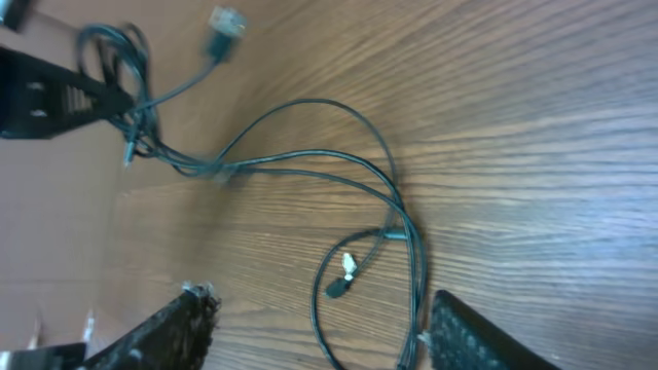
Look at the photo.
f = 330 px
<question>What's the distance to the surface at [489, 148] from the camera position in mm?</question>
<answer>Somewhere near 232 millimeters.</answer>
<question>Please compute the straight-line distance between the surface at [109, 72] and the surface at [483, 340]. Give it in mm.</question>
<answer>333 millimeters or so.</answer>
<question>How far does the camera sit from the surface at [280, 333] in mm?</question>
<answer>About 346 millimeters from the camera.</answer>
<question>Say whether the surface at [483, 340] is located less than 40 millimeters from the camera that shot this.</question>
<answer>Nope.</answer>
